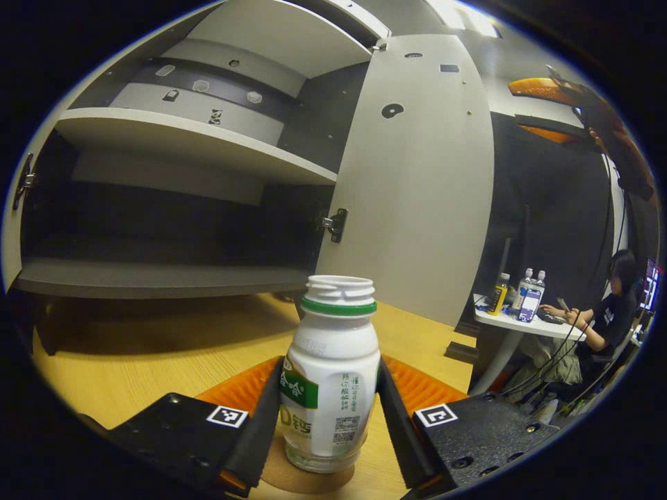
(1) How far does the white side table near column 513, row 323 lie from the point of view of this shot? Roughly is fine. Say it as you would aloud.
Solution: sixty centimetres
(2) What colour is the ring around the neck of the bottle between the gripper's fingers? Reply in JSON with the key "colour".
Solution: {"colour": "green"}
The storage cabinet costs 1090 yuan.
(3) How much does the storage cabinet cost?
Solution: The storage cabinet costs 1090 yuan.
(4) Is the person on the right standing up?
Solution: No, the person on the right is sitting down.
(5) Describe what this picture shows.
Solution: A gripper is around a white bottle on a wooden surface in front of an open cabinet, while a person sits at a white table in the background on the right.
